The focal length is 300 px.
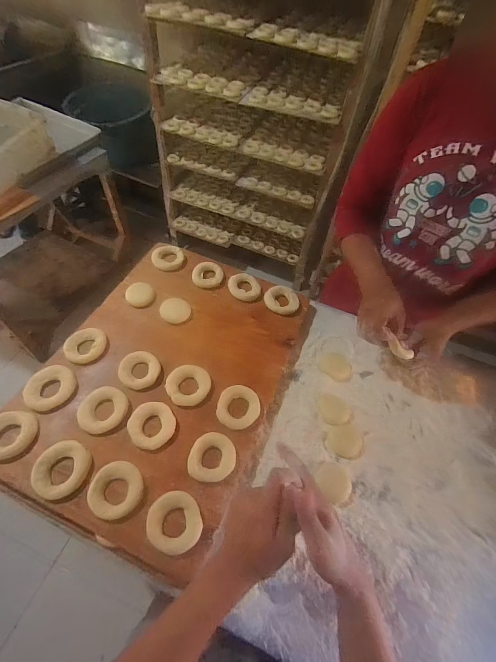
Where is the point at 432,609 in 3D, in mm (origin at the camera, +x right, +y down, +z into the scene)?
(278, 421, 453)

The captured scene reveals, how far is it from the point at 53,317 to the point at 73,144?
0.857m

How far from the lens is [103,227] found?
2.421 meters

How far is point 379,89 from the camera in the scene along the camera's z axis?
1.075m

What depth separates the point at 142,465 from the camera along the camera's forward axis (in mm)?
501

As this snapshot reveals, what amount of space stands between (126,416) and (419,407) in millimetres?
585

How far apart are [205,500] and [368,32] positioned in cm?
144.9

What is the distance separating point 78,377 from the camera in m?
0.581

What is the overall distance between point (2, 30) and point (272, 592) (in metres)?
2.850

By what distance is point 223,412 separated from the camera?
56.4 centimetres

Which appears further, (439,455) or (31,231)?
(31,231)

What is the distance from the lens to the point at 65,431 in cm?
51.7

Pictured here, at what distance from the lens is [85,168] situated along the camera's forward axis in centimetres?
145.4

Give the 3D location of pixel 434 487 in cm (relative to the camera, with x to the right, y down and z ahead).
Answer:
(34.1, 28.6, 55.0)

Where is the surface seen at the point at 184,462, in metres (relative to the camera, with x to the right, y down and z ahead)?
(-0.108, 0.223, 0.510)

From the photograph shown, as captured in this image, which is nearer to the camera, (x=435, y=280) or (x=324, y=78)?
(x=435, y=280)

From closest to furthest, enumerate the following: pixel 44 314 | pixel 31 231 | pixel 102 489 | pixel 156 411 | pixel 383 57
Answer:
pixel 102 489 → pixel 156 411 → pixel 383 57 → pixel 44 314 → pixel 31 231

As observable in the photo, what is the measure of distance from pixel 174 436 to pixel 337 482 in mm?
302

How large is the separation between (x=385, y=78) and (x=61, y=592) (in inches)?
87.84

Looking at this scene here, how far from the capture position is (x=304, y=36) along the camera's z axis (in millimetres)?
1110

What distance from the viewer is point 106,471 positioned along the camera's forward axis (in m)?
0.488

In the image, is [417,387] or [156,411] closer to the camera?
[156,411]

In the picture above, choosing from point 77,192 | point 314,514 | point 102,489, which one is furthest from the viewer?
point 77,192
